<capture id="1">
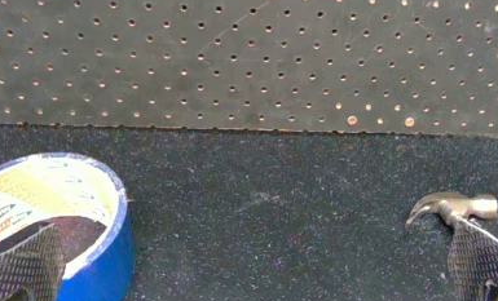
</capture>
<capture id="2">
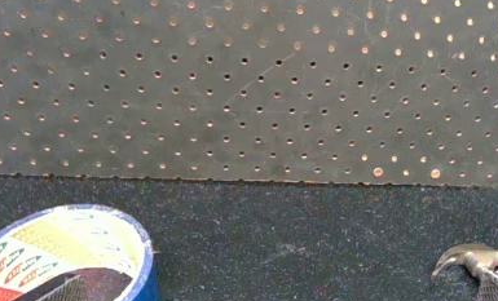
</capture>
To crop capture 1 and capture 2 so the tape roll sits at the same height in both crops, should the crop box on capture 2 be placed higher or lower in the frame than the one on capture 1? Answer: lower
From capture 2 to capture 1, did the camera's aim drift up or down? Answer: down
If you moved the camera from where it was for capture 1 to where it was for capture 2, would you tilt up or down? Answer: up
